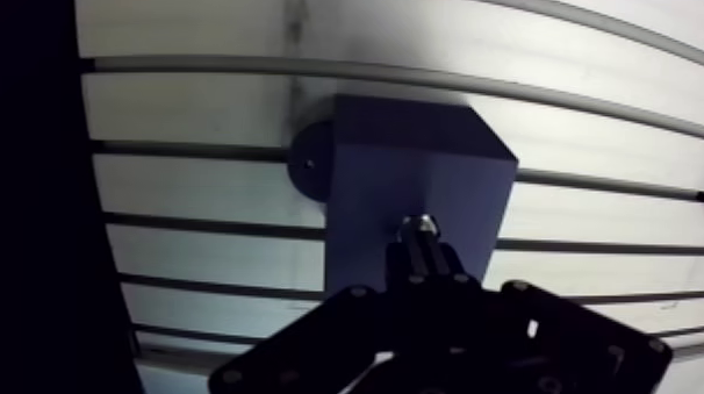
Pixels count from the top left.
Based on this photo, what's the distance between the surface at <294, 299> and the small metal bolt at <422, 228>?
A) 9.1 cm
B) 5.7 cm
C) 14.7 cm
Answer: C)
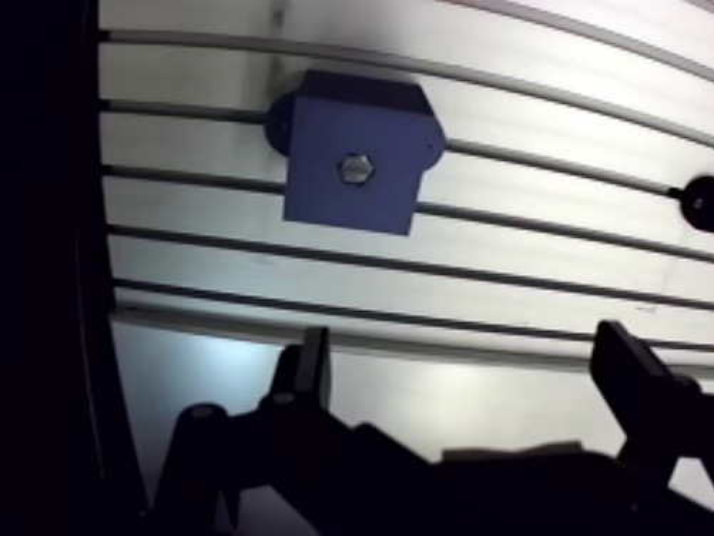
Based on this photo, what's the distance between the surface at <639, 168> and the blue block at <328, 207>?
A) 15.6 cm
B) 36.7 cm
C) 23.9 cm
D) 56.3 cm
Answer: C)
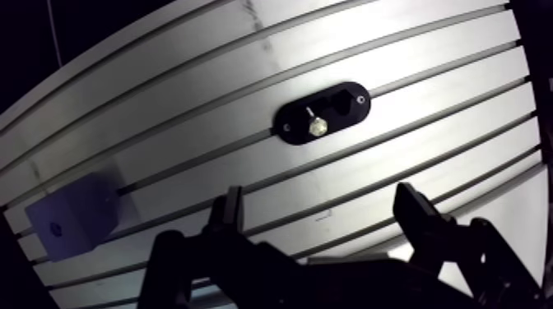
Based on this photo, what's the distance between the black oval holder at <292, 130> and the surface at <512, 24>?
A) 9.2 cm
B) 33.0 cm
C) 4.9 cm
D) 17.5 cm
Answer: B)
